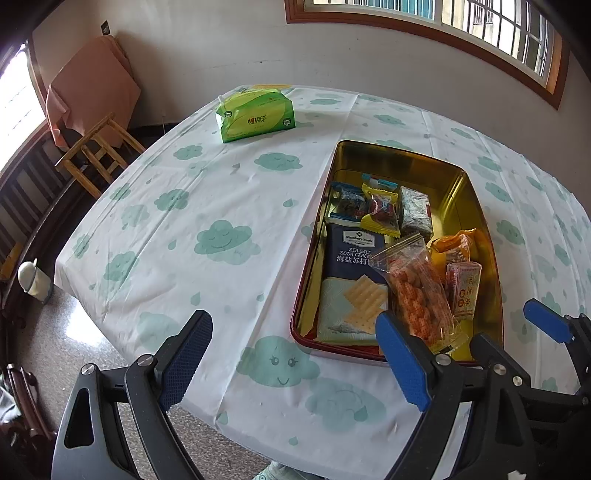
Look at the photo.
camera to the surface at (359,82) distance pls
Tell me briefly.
From the lens, the surface at (359,82) is about 91.7 centimeters away.
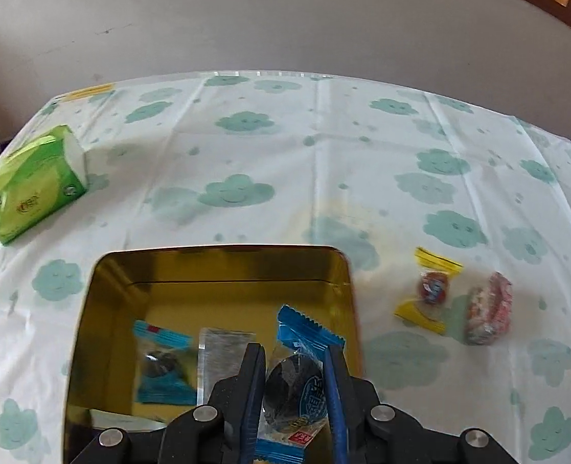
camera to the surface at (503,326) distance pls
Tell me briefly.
From the lens, the surface at (503,326) is about 18.1 centimeters away.
